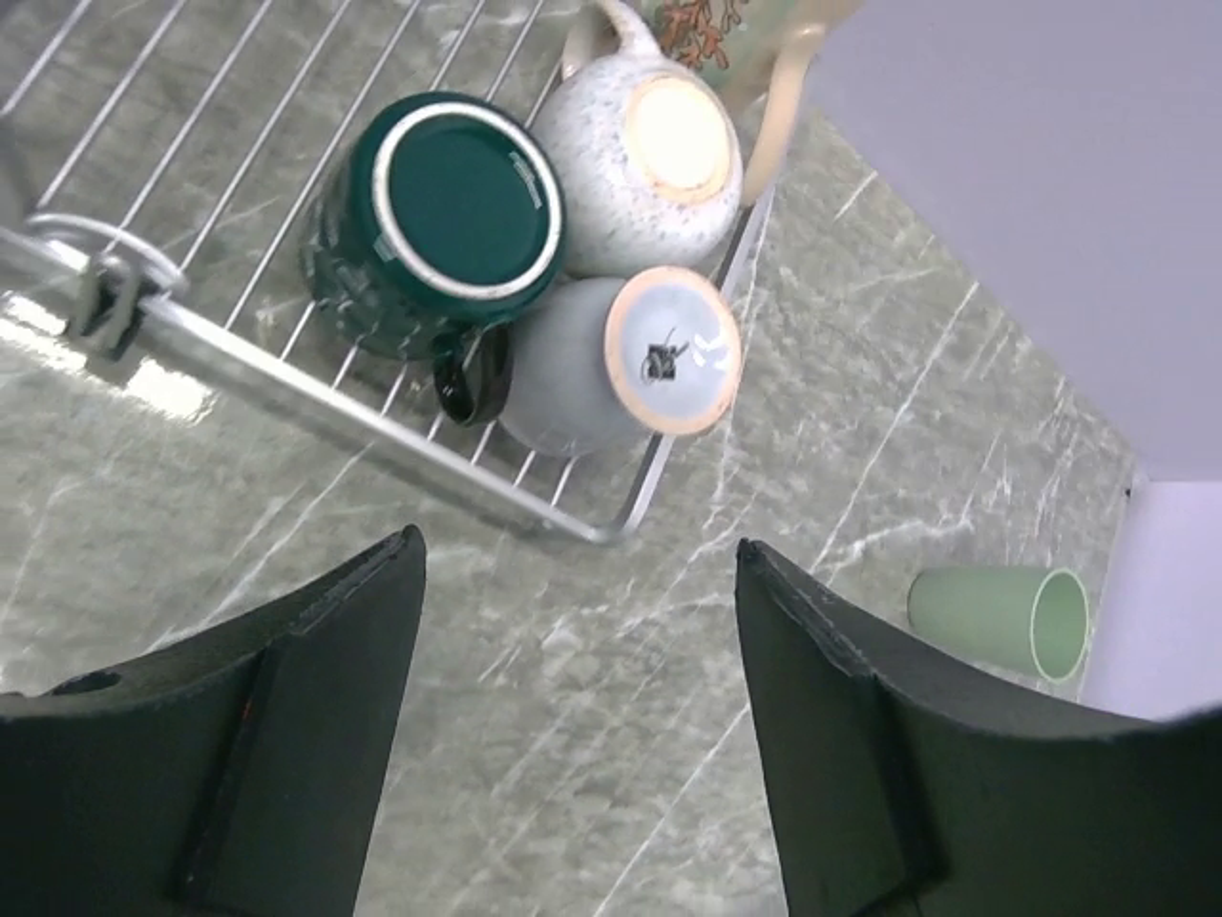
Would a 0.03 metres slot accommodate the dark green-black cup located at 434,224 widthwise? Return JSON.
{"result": false}
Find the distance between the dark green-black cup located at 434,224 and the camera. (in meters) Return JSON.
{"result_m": 0.255}
